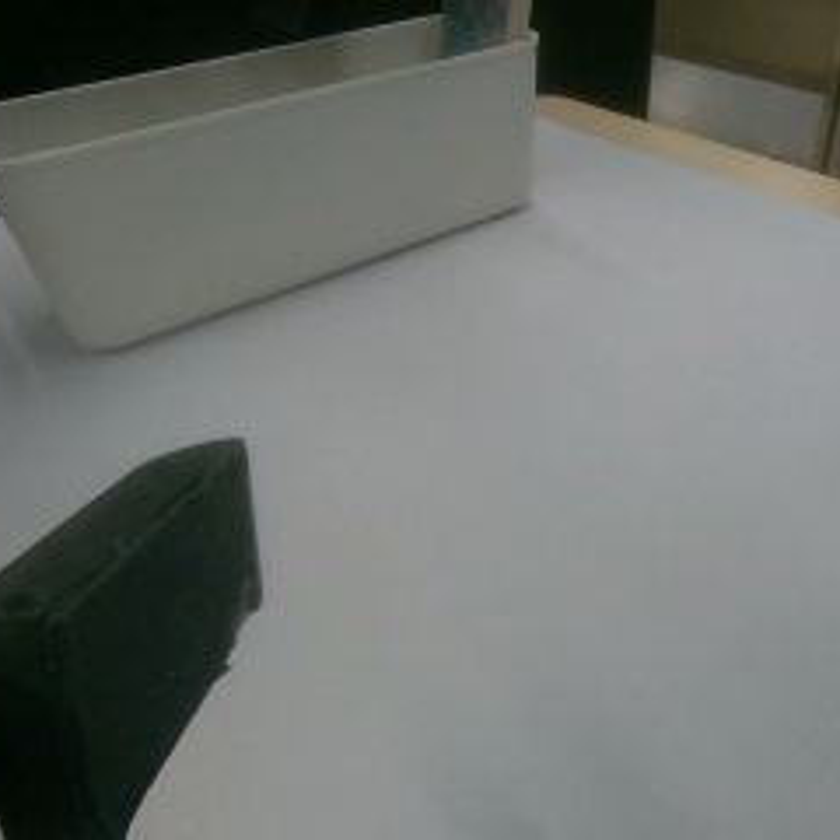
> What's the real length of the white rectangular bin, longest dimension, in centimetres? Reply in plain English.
I'd put the white rectangular bin at 25.7 cm.
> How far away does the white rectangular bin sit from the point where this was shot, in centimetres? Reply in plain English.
About 33.5 cm.
